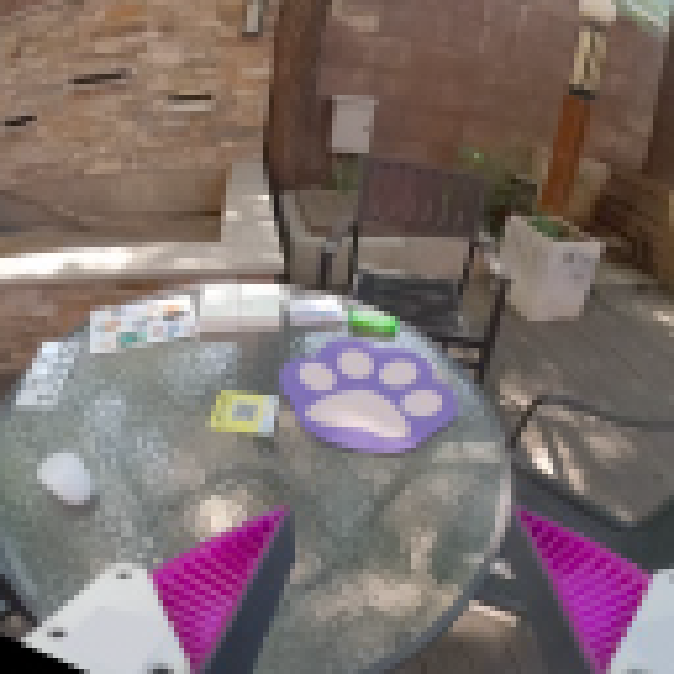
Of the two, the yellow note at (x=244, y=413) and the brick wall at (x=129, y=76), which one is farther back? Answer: The brick wall.
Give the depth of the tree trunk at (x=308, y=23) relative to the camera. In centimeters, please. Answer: 259.1 cm.
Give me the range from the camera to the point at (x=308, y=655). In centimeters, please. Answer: 36.1 cm.
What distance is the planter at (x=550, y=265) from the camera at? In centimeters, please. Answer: 231.1 cm.
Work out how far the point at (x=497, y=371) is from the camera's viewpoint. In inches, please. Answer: 81.2 in.
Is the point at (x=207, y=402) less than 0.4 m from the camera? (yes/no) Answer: No.
